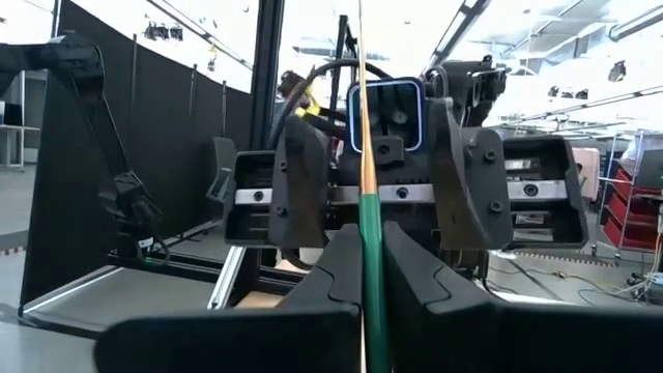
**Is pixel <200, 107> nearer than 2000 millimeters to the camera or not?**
Nope.

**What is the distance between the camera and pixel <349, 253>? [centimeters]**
Roughly 8.2 centimeters.

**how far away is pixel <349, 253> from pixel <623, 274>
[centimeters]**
Roughly 484.8 centimeters.

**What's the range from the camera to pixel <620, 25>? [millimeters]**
Roughly 3719 millimeters.

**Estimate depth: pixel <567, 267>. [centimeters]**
Roughly 367.6 centimeters.

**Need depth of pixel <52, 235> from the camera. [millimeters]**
Roughly 2054 millimeters.

